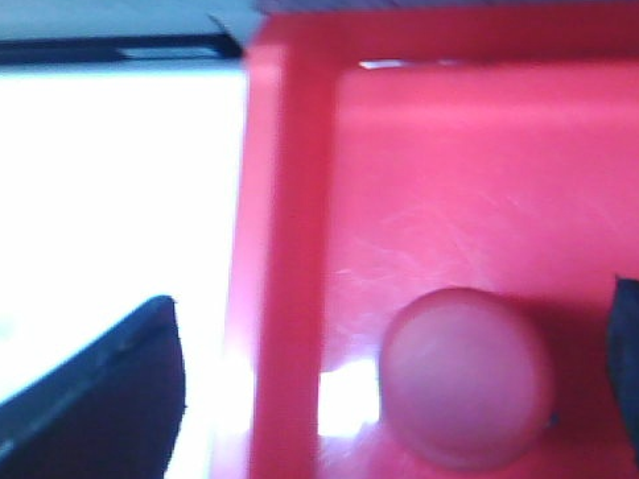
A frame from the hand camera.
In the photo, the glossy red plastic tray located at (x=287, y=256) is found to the left of the gripper.
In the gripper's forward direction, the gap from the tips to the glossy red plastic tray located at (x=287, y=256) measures 0.088 metres.
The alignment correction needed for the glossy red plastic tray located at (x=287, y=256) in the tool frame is 0.037 metres to the left and 0.032 metres down.
